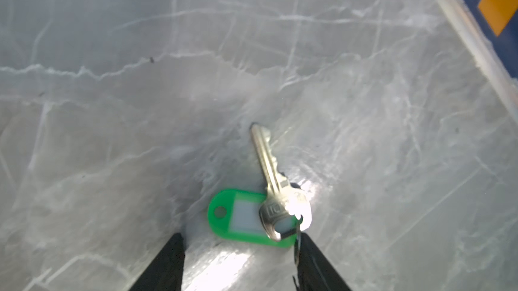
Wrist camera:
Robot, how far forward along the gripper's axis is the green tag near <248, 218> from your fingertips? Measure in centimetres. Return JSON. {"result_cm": 0.7}
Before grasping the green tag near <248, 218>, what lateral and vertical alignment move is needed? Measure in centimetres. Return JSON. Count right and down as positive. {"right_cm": 0.5, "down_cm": -0.7}
